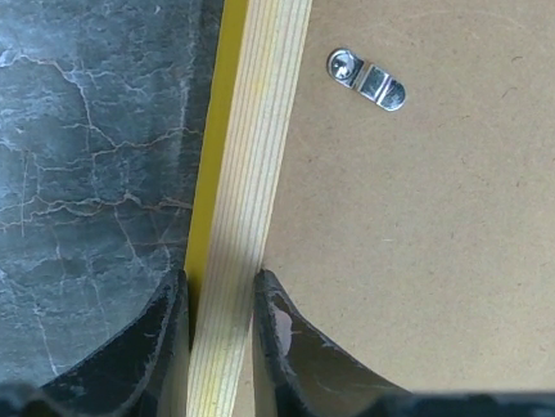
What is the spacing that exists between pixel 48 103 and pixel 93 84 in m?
0.012

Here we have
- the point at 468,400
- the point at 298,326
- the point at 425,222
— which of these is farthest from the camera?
the point at 425,222

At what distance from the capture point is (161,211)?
145 mm

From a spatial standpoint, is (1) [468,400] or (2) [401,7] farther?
(2) [401,7]

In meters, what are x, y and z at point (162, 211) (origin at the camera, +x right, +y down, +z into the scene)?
(-0.031, 0.001, 0.145)

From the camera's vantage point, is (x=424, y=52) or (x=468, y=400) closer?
(x=468, y=400)

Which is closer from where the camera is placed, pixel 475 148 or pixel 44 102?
pixel 44 102

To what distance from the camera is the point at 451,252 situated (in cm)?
17.8

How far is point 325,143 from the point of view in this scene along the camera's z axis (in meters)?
0.151

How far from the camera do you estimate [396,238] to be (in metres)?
0.169

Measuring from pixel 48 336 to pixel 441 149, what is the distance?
0.122 meters

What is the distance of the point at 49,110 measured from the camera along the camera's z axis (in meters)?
0.128

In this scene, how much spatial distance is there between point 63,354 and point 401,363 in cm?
10.7

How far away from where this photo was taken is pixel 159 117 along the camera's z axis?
0.451ft

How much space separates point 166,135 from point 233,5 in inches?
1.42

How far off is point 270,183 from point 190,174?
0.024 m

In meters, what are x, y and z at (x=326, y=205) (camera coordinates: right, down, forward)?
(0.013, -0.001, 0.158)

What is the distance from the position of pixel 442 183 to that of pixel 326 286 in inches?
1.79

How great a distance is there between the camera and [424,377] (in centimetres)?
19.1

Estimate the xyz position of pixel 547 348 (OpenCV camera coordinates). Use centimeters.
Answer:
(9.6, 5.0, 20.6)

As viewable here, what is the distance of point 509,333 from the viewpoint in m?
0.197

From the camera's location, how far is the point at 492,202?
176 mm

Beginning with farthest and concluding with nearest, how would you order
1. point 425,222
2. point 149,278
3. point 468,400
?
point 425,222 > point 149,278 > point 468,400
